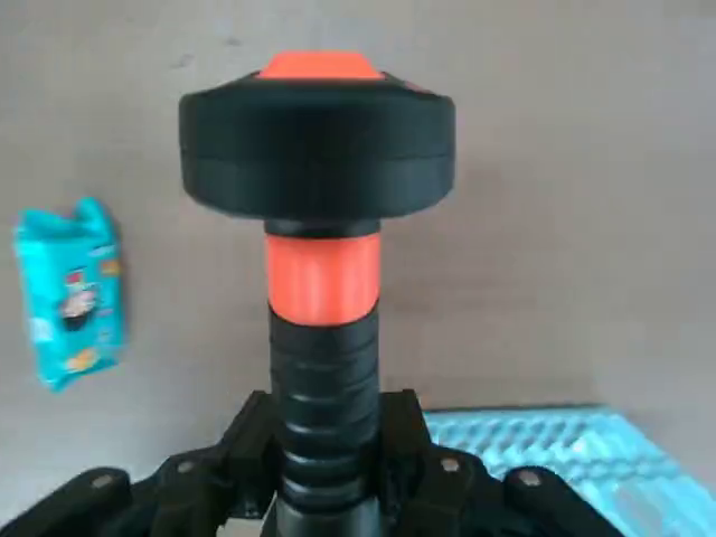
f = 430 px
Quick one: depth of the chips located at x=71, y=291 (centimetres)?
28.2 centimetres.
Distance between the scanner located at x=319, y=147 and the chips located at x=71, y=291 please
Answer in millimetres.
281 millimetres.
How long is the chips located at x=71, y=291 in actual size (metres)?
0.113 metres.
